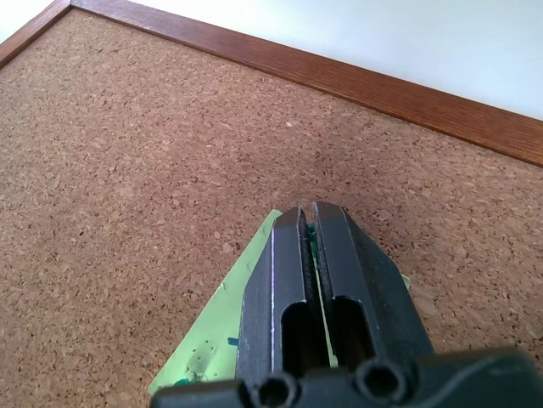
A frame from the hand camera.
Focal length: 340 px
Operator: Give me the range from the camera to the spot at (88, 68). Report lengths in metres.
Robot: about 0.18 meters
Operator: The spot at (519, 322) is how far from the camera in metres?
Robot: about 0.10 meters
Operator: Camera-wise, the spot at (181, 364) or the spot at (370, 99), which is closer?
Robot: the spot at (181, 364)
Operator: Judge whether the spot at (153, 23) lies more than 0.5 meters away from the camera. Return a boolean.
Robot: false
